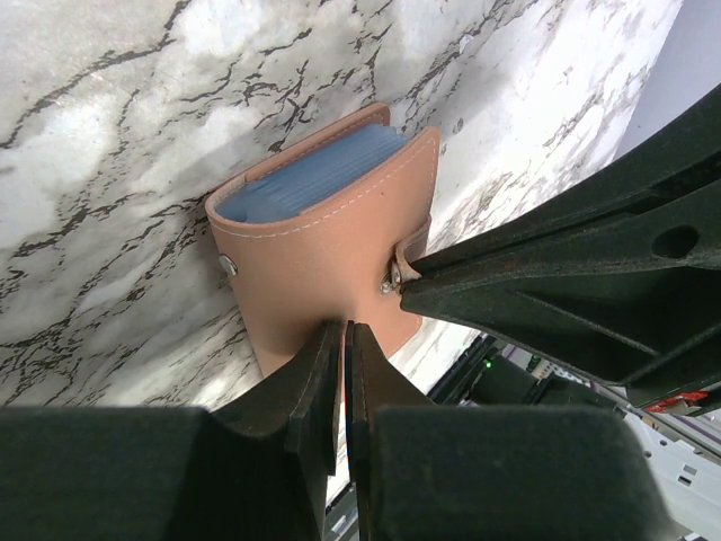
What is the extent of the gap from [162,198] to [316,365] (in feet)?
0.177

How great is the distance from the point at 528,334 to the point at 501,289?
0.97 inches

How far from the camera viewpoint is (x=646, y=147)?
118 mm

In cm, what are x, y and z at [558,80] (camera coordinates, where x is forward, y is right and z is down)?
(26.3, 11.6, -11.7)

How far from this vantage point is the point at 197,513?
0.102 feet

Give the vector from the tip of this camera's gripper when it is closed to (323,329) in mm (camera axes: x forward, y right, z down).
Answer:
(-19, -5, -3)

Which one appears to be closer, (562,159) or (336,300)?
(336,300)

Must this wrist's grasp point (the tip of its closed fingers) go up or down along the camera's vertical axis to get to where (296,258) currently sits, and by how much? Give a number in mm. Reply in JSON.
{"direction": "up", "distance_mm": 23}

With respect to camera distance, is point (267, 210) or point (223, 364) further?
point (223, 364)

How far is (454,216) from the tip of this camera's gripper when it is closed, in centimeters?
12.4

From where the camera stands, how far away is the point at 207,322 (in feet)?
0.454

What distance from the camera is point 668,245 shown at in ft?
0.348

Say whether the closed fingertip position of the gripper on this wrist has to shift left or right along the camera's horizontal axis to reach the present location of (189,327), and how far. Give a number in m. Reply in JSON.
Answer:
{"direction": "left", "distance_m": 0.046}

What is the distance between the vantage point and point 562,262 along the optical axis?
0.395 ft

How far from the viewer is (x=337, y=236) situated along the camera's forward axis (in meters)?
0.119

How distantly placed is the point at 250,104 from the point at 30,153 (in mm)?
49

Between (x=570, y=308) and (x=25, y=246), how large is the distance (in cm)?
14.1

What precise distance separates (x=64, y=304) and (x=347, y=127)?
3.60 inches

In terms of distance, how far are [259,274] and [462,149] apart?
0.135m

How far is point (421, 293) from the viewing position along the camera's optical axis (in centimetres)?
14.6

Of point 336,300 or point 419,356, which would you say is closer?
point 336,300

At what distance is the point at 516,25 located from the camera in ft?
0.628

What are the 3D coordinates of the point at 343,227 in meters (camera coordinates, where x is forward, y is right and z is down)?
(0.118, -0.006, -0.013)

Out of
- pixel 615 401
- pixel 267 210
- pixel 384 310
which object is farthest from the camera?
pixel 615 401

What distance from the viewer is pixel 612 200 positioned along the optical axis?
118mm

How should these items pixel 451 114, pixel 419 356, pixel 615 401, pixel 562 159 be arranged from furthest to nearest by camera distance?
pixel 615 401
pixel 562 159
pixel 419 356
pixel 451 114

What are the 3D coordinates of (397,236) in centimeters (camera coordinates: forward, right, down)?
(14.4, 1.1, -1.3)
